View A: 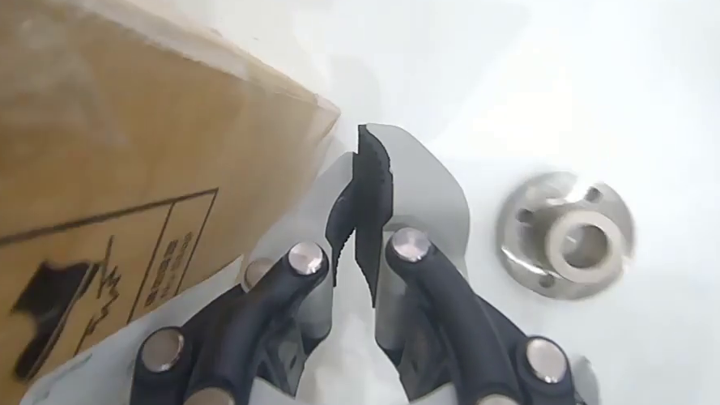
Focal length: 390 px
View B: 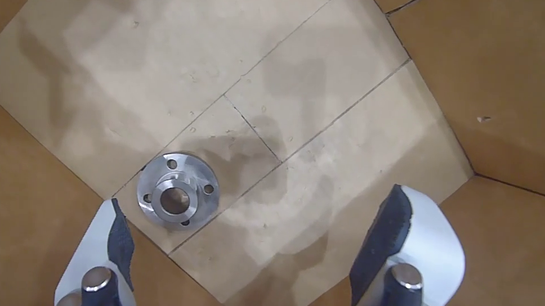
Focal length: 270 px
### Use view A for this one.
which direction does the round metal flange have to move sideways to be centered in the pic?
left

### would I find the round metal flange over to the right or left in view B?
left

